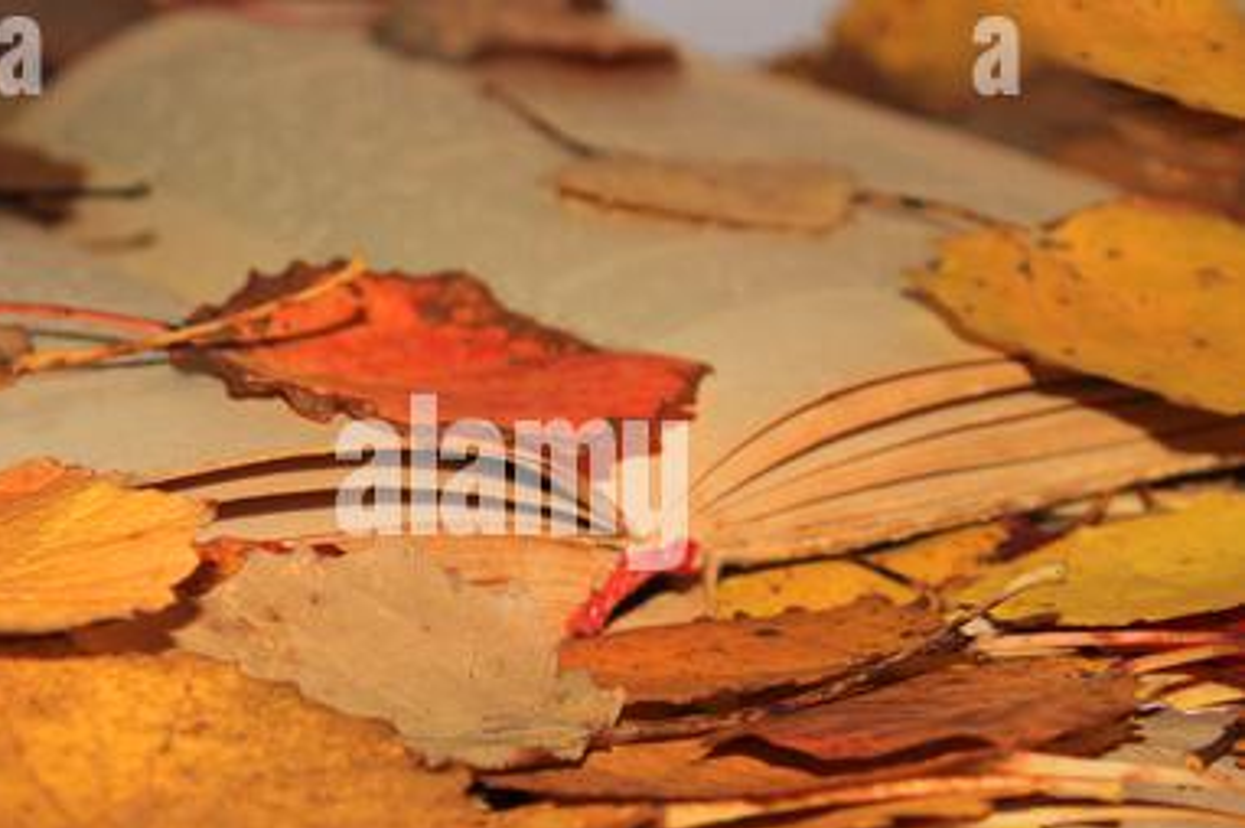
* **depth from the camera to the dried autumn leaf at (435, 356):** 454 millimeters
